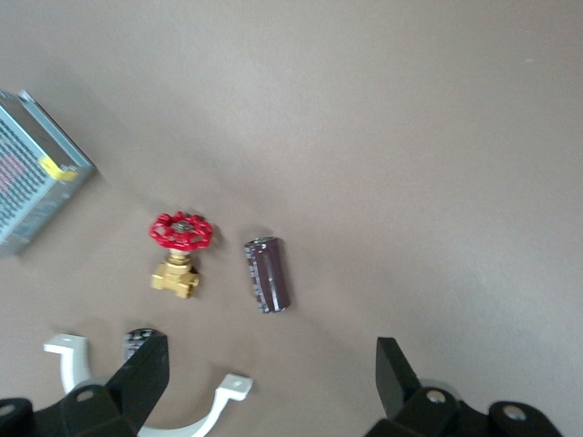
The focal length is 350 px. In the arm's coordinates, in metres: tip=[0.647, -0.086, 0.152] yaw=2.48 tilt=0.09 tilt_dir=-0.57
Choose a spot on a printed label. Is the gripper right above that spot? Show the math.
Printed label: pixel (9, 173)
Where the gripper would land: (299, 274)
Error right in the image ≈ -0.248 m
Error up in the image ≈ 0.096 m
Image right, in the arm's axes = (cos(yaw), sin(yaw)) = (cos(2.48), sin(2.48)) = (-0.789, 0.614)
Image up, in the arm's axes = (-sin(yaw), cos(yaw)) = (-0.614, -0.789)
Move = error right × image right + error up × image up = -0.248 × (-0.789, 0.614) + 0.096 × (-0.614, -0.789) = (0.137, -0.228) m
Target = tip + move = (0.647, -0.086) + (0.137, -0.228) = (0.784, -0.314) m
Distance to move = √(0.137² + (-0.228)²) = 0.266 m
Lined up (within 0.02 m)? 0.266 ≥ 0.02, so no
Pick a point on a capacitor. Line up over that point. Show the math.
Capacitor: pixel (268, 275)
Where the gripper would land: (299, 274)
Error right in the image ≈ -0.025 m
Error up in the image ≈ 0.005 m
Image right, in the arm's axes = (cos(yaw), sin(yaw)) = (cos(2.48), sin(2.48)) = (-0.789, 0.614)
Image up, in the arm's axes = (-sin(yaw), cos(yaw)) = (-0.614, -0.789)
Move = error right × image right + error up × image up = -0.025 × (-0.789, 0.614) + 0.005 × (-0.614, -0.789) = (0.017, -0.019) m
Target = tip + move = (0.647, -0.086) + (0.017, -0.019) = (0.664, -0.105) m
Distance to move = √(0.017² + (-0.019)²) = 0.025 m
Lined up before the move (within 0.02 m)? 0.025 ≥ 0.02, so no
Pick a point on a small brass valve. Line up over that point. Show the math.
Small brass valve: pixel (179, 256)
Where the gripper would land: (299, 274)
Error right in the image ≈ -0.103 m
Error up in the image ≈ 0.021 m
Image right, in the arm's axes = (cos(yaw), sin(yaw)) = (cos(2.48), sin(2.48)) = (-0.789, 0.614)
Image up, in the arm's axes = (-sin(yaw), cos(yaw)) = (-0.614, -0.789)
Move = error right × image right + error up × image up = -0.103 × (-0.789, 0.614) + 0.021 × (-0.614, -0.789) = (0.068, -0.080) m
Target = tip + move = (0.647, -0.086) + (0.068, -0.080) = (0.715, -0.166) m
Distance to move = √(0.068² + (-0.080)²) = 0.105 m
Lined up before the move (within 0.02 m)? 0.105 ≥ 0.02, so no
